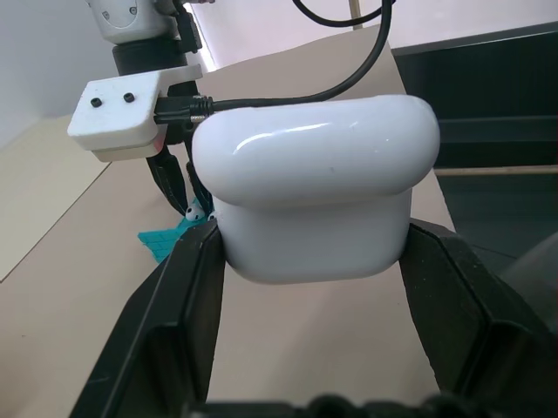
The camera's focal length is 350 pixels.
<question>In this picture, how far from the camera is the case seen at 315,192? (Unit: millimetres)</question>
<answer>70 millimetres</answer>
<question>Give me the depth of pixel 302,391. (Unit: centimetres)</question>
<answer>15.4 centimetres</answer>
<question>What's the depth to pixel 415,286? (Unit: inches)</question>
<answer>3.4 inches</answer>
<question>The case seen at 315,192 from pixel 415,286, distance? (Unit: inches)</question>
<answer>1.5 inches</answer>
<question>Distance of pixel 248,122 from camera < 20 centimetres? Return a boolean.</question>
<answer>true</answer>
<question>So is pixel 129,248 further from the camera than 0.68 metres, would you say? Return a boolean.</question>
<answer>false</answer>
